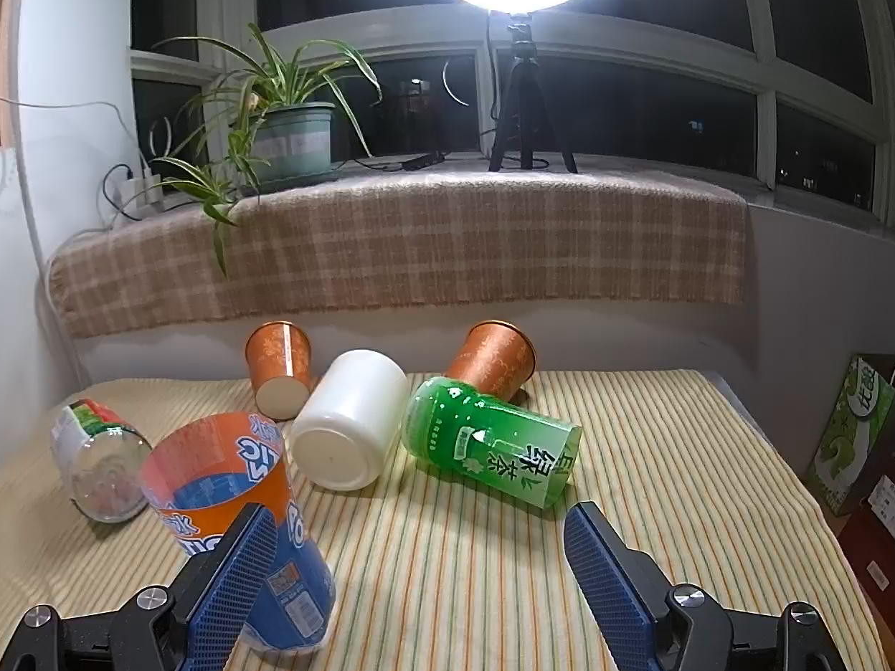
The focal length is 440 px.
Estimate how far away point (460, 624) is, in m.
0.219
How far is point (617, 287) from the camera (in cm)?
43.8
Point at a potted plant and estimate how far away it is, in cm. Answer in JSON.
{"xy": [279, 130], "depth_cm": 48.0}
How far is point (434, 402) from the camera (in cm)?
30.5
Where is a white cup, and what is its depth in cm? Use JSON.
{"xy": [347, 425], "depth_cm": 28.7}
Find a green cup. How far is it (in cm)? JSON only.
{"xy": [466, 431], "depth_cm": 29.0}
